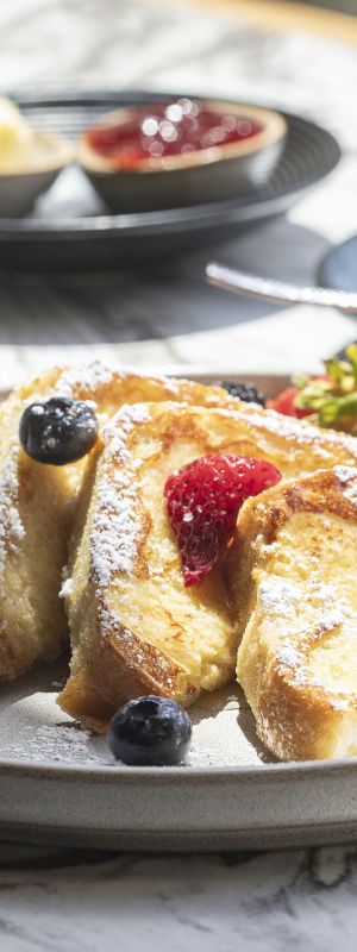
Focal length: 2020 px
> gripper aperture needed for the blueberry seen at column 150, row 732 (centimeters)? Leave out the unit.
1.5
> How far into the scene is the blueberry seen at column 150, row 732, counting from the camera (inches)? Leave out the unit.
14.0
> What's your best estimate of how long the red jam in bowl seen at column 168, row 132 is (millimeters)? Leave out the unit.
62
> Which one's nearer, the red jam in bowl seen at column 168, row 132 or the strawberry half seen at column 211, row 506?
strawberry half
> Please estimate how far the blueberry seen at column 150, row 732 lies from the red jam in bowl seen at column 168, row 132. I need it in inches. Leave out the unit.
16.0
